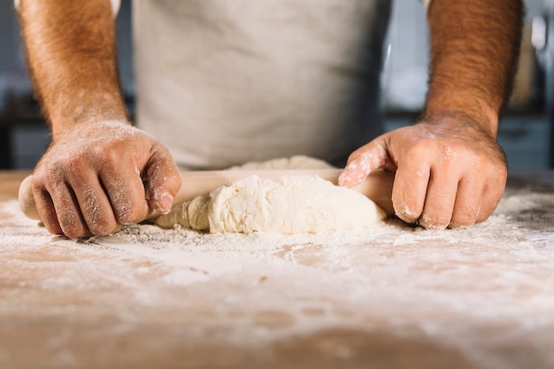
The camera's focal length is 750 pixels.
How far back from the lens is the dough on table @ x=278, y=204? Reply in plain English.

The camera is 52.0 cm from the dough on table @ x=278, y=204.

Where along the depth axis is the wooden rolling pin @ x=226, y=177, counting from the camera? Reply in plain English.

Depth: 55.3 cm.

Guess how far the surface at x=151, y=79 is from the lens. Reply in plain English.

It's 74.0 cm away.

Tell me the distance from the viewpoint to the surface at x=217, y=49. Reply in plain English.

70.6 cm from the camera.

When you look at this photo, can you tell me which of the two, the surface at x=121, y=197 or the surface at x=69, y=28, is positioned farther away from the camera that took it? Reply in plain English.

The surface at x=69, y=28 is further away.

